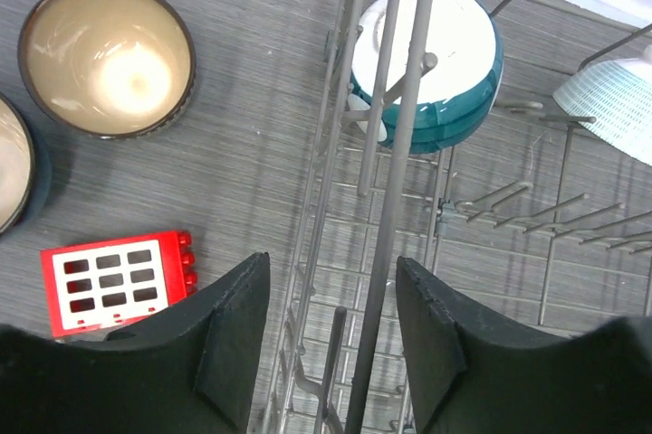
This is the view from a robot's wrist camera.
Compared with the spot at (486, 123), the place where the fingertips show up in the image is lower.
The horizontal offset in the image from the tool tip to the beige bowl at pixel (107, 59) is 177 millimetres to the left.
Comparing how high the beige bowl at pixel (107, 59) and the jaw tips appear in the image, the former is higher.
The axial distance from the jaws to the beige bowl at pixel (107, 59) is 207 millimetres.
